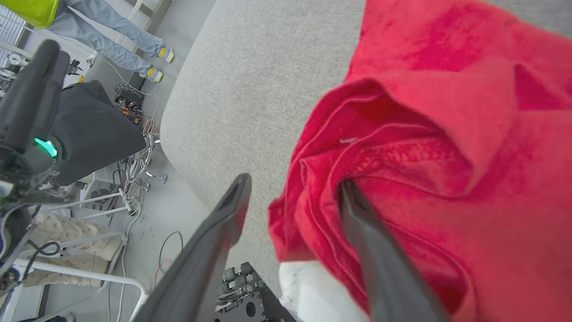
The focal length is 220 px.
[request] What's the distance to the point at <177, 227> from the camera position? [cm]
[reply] 97.0 centimeters
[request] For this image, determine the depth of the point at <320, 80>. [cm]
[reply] 17.5 centimeters
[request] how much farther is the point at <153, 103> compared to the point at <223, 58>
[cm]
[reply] 139.5 centimeters
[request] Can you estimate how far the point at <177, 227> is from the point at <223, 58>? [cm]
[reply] 89.2 centimeters
